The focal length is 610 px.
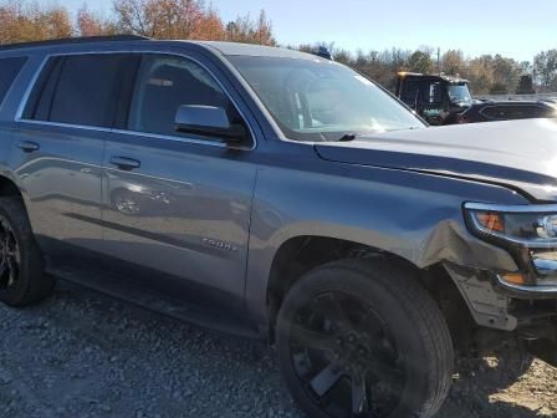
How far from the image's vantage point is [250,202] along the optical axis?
315 cm

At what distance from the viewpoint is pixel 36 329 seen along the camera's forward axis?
4363 mm

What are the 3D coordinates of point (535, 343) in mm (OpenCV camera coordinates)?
(1170, 615, 2771)

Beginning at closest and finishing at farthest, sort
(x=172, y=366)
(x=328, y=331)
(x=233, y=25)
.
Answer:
(x=328, y=331), (x=172, y=366), (x=233, y=25)

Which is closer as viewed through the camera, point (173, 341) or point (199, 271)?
point (199, 271)

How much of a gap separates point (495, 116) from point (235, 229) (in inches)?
433

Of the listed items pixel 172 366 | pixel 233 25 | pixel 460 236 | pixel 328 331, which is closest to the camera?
pixel 460 236

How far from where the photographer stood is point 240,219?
3.19m

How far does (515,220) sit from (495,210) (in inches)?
3.4

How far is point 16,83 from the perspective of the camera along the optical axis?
4.72 metres

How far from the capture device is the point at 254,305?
3252mm

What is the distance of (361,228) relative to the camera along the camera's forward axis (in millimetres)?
2754

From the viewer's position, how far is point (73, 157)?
4.06 metres

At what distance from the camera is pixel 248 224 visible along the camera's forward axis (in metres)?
3.16

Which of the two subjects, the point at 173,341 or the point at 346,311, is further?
the point at 173,341

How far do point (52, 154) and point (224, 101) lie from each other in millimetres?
1477

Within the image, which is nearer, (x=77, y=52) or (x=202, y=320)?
(x=202, y=320)

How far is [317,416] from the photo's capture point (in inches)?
120

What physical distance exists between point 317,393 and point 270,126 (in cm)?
139

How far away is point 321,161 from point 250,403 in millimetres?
1415

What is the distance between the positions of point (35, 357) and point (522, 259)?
3.04 metres

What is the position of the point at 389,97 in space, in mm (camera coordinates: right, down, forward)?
(798, -797, 4423)

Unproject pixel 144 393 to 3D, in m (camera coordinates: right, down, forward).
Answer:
(-0.76, 1.05, 3.47)
